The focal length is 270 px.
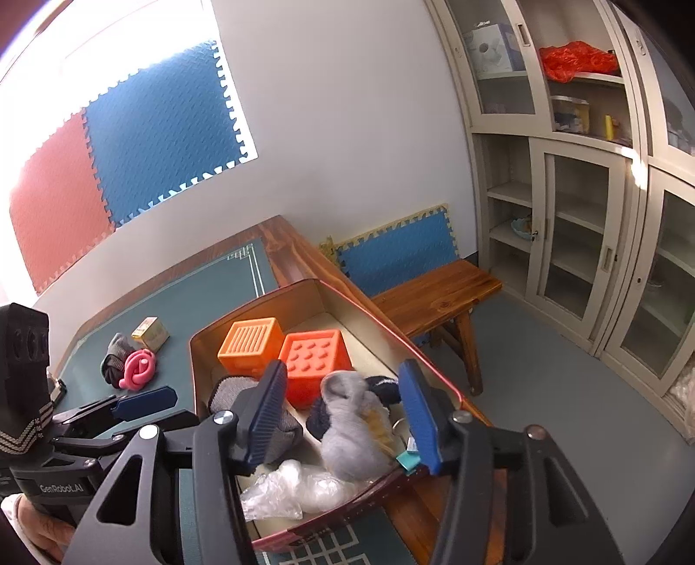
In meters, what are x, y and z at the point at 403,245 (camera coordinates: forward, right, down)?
(1.114, 0.266, -0.221)

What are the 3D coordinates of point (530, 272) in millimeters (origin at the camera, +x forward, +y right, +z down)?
(1059, 918, -119)

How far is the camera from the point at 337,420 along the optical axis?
13.5 centimetres

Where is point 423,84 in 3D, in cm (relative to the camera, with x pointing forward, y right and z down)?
(83.2, 34.9, -90.3)

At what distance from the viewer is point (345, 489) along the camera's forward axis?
0.396ft

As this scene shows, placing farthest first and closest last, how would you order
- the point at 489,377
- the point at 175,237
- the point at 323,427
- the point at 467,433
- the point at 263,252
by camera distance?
the point at 489,377, the point at 175,237, the point at 263,252, the point at 323,427, the point at 467,433

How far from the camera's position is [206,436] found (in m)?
0.06

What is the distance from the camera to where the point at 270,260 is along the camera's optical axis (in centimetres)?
56.2

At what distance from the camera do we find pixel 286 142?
792 millimetres

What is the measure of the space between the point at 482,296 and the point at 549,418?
1.943ft

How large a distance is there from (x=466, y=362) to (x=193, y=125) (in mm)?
1255

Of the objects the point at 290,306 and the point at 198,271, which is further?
the point at 198,271

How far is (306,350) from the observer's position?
228mm

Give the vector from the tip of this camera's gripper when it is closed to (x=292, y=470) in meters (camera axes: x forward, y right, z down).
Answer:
(0.008, -0.031, 0.071)

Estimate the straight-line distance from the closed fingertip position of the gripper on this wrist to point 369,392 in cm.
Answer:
3.8

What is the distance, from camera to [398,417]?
202 millimetres

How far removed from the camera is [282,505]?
125 mm

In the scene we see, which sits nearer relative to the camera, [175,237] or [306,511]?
[306,511]

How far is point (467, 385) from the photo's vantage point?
0.97 metres

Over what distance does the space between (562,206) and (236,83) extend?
1.38 metres

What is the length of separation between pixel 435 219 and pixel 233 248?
0.87 metres

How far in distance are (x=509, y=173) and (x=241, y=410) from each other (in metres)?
1.67

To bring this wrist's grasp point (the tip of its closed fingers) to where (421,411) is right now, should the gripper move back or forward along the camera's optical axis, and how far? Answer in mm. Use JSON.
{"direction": "back", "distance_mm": 47}

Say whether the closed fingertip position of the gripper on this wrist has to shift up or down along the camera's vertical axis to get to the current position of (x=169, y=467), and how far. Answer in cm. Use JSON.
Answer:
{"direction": "down", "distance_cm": 1.8}

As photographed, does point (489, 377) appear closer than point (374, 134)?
No

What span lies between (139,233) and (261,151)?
518 mm

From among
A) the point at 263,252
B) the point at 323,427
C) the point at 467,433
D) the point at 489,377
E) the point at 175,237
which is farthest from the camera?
the point at 489,377
